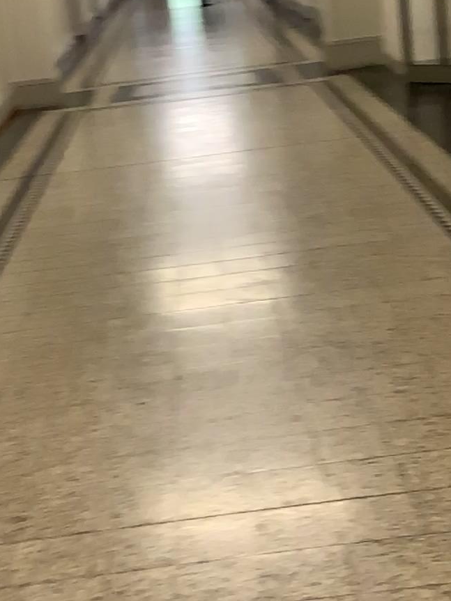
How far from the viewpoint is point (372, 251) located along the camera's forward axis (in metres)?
4.78

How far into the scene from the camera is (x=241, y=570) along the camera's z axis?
2.62 meters

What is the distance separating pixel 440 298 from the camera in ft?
13.7

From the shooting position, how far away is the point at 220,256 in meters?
4.94

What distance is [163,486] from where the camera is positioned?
3044mm

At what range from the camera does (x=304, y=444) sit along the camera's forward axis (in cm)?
318

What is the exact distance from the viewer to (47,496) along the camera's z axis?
10.0 ft

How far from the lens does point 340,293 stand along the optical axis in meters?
4.35

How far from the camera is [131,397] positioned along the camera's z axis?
364 centimetres
